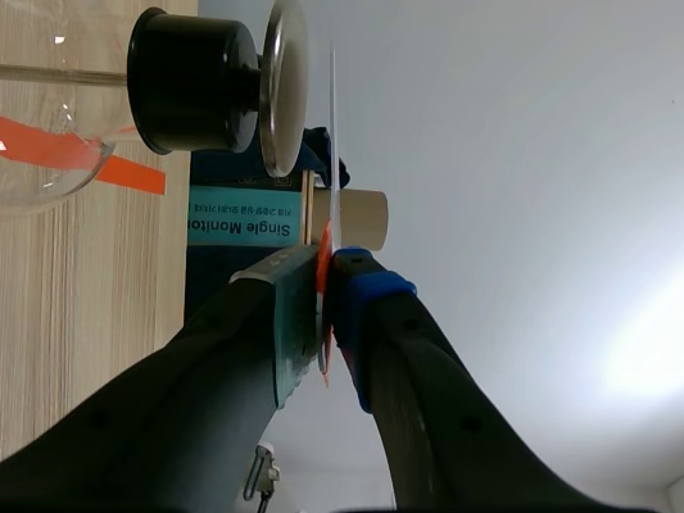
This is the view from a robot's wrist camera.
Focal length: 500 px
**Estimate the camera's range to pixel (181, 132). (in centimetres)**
~13.8 centimetres

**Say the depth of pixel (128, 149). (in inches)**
~14.9 inches

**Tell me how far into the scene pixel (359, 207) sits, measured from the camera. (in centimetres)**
~63.1 centimetres

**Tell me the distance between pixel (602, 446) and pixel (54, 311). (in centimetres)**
~224.7 centimetres

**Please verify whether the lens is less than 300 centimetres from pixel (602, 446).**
yes

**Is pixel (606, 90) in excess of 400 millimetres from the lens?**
yes

